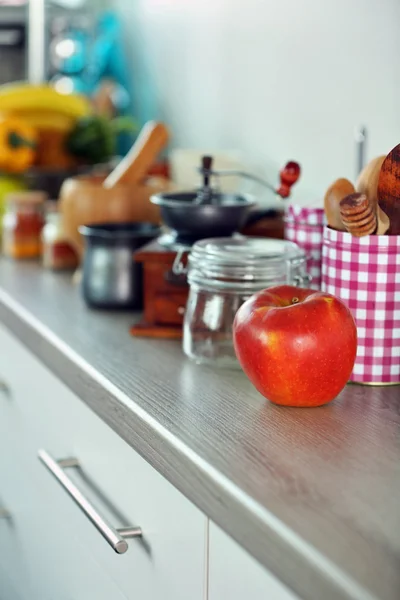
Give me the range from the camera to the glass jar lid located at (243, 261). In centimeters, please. 112.5 centimeters.
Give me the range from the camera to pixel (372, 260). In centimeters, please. 106.9 centimeters.
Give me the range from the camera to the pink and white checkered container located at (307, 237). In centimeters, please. 119.1 centimeters.
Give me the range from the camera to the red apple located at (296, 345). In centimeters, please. 99.2 centimeters.
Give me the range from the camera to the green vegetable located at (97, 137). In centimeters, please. 177.3 centimeters.
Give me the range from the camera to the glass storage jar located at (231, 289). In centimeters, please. 113.1 centimeters.
